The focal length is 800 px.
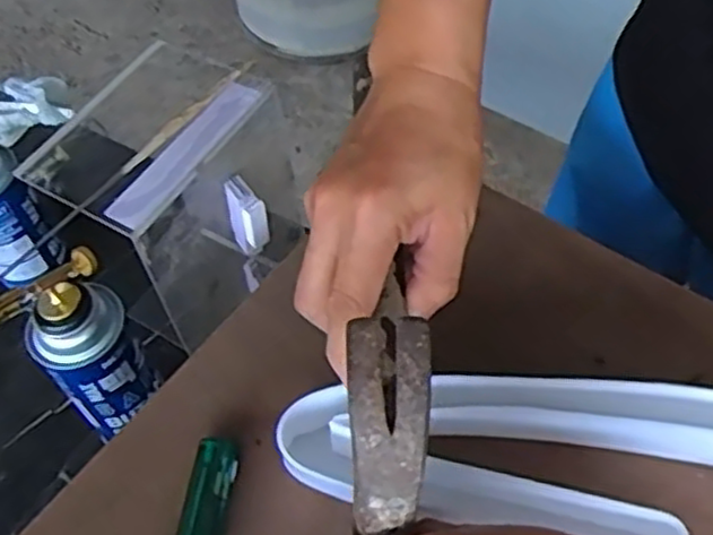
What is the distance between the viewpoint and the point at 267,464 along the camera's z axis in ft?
1.470

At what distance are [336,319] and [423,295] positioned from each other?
4.8 cm

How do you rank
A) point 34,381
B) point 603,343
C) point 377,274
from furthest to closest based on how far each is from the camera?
point 34,381
point 603,343
point 377,274

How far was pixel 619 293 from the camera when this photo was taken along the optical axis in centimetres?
49.8

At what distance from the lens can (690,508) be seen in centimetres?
42.4

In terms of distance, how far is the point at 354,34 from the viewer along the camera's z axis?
5.438 feet

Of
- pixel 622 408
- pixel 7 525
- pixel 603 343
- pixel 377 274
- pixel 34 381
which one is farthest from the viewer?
pixel 34 381

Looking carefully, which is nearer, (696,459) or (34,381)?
(696,459)

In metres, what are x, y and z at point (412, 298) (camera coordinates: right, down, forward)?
(0.028, 0.015, 0.391)

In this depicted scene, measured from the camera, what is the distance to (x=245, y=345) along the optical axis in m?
0.493

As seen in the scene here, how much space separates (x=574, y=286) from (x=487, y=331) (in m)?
0.064

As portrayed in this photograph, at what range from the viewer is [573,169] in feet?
2.220

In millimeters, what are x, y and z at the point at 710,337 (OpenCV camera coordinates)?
(206, 41, 469)

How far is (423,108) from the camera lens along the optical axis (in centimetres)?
38.2

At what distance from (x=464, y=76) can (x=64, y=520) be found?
0.316m

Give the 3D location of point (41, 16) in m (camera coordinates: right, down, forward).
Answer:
(-0.760, -0.605, 1.891)

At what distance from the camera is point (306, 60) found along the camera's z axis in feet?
5.713

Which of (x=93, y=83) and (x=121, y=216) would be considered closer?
(x=121, y=216)

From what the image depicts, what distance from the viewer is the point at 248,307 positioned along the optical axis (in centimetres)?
50.6

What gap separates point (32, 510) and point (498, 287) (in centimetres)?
41.6

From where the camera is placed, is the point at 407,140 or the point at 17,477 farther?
the point at 17,477

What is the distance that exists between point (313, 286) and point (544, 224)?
218 millimetres

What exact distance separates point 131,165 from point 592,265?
310 millimetres
